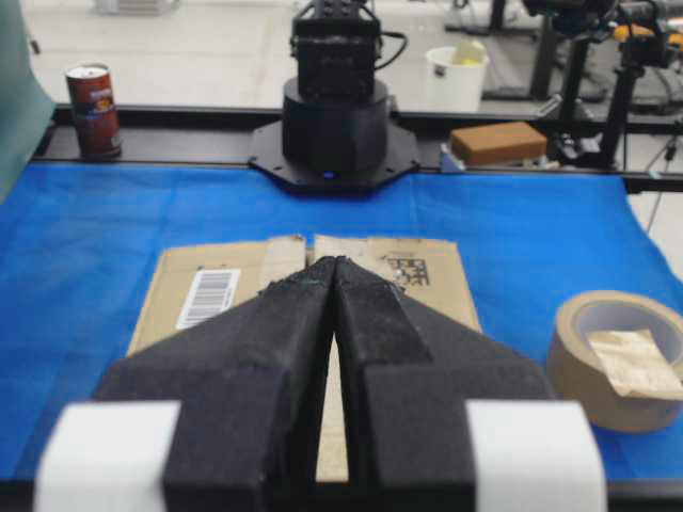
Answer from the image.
Operator: Is there a brown block in this image?
Robot: yes
Operator: Guess how far point (582, 198) is from the lens. Round it. Spell it out.
Robot: seventy-eight centimetres
Operator: Depth estimate for the box at (203, 288), please. Round it. Spell it out.
Robot: forty-five centimetres
Operator: Point to a can.
Robot: (94, 106)
